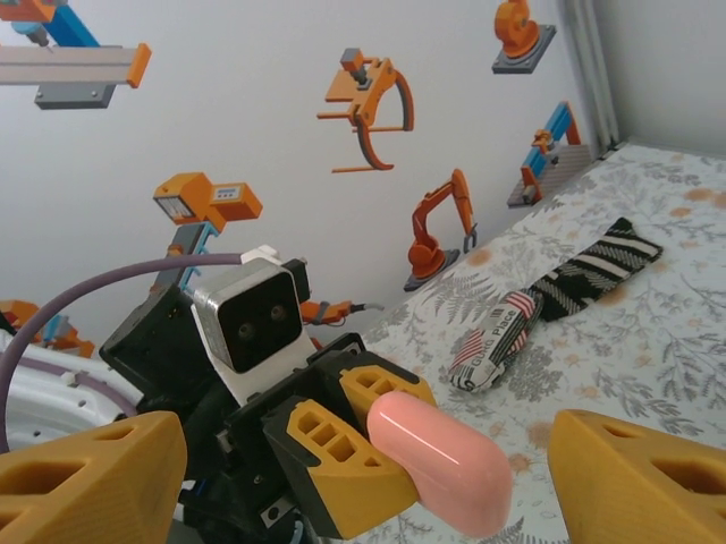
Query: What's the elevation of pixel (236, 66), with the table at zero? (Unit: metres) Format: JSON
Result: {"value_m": 0.418}
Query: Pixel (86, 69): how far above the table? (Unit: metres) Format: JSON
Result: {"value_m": 0.506}
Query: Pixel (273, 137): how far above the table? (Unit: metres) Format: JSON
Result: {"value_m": 0.316}
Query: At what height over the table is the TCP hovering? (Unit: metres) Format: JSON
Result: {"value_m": 0.363}
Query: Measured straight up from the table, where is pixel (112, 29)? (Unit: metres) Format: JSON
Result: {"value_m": 0.525}
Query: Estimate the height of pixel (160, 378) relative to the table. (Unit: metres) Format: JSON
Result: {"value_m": 0.314}
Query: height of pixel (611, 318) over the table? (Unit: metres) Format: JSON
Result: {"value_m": 0.000}
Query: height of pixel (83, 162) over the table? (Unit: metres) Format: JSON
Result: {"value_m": 0.424}
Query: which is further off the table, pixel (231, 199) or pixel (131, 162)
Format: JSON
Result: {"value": "pixel (131, 162)"}
